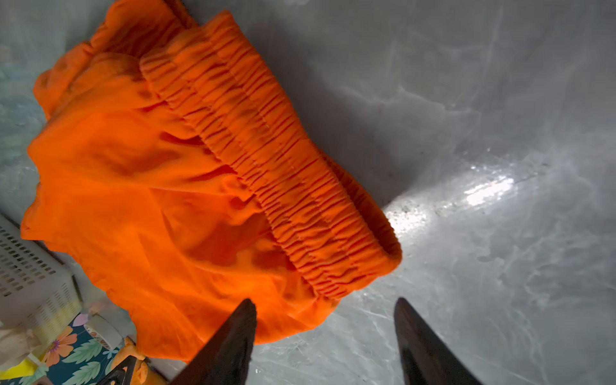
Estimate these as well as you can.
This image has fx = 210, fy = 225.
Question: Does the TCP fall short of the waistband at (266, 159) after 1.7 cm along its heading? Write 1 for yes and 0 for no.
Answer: 1

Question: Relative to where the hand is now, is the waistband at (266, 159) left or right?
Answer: left

